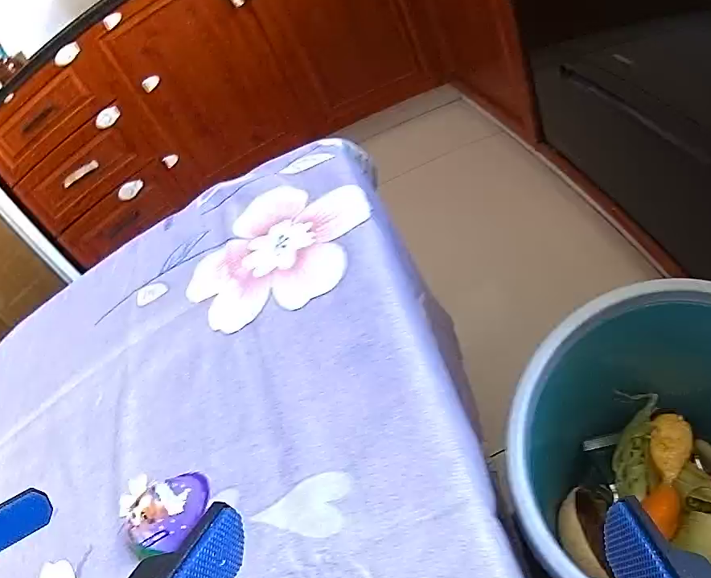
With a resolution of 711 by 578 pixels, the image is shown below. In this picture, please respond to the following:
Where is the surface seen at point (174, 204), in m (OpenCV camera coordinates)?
(-0.539, -0.265, 1.395)

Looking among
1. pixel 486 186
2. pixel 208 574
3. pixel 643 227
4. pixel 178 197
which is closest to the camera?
pixel 208 574

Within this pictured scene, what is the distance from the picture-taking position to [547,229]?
945 mm

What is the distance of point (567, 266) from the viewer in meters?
0.867

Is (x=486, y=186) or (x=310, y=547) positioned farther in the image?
(x=486, y=186)

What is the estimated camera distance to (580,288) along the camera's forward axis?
0.829 metres

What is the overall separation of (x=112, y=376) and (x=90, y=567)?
16.6 centimetres

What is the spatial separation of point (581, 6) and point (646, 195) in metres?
0.312

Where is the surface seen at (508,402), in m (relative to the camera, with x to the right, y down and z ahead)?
(0.246, 0.180, 0.754)

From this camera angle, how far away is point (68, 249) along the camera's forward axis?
1353mm

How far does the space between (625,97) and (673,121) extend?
0.104 metres

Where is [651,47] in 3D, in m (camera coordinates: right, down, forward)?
(0.342, -0.316, 0.476)

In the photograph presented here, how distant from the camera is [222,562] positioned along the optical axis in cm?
9.5

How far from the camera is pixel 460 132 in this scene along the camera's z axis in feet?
4.221

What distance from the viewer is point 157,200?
53.84 inches

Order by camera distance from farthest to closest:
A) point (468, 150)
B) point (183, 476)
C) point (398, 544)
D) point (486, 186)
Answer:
point (468, 150) → point (486, 186) → point (183, 476) → point (398, 544)

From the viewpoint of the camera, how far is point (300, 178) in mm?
462

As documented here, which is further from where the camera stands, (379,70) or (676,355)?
(379,70)

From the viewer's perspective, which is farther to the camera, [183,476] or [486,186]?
[486,186]

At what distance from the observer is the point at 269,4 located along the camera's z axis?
1107 mm

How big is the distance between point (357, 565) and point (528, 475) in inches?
4.45

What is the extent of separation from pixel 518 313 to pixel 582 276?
0.470ft

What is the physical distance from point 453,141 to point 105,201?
0.993 metres
